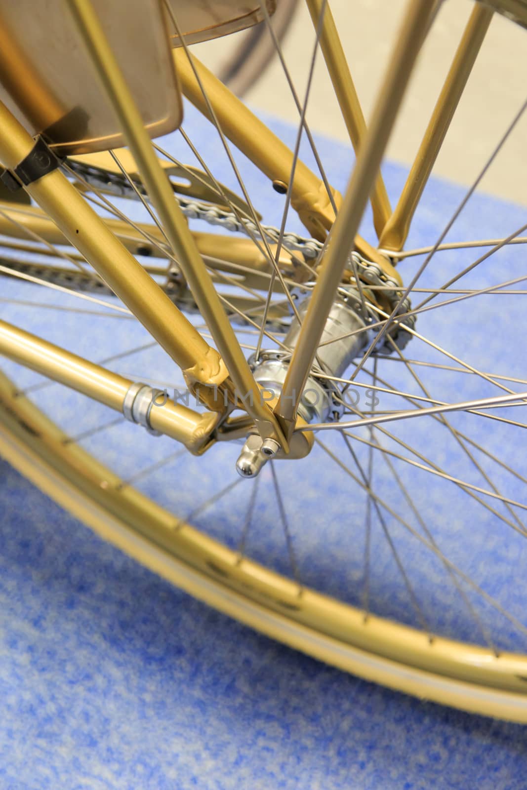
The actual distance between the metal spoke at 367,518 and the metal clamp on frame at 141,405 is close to 8 in.
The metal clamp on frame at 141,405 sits 20 in from the camera.
